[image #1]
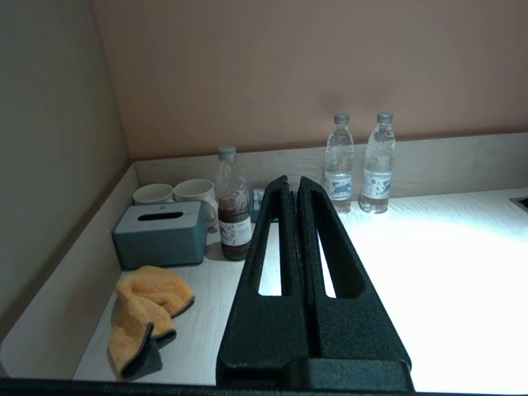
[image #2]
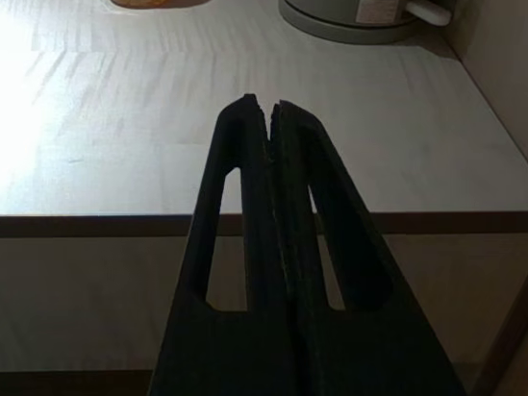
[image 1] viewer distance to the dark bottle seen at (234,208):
25.9 inches.
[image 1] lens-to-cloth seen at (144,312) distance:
20.3 inches.
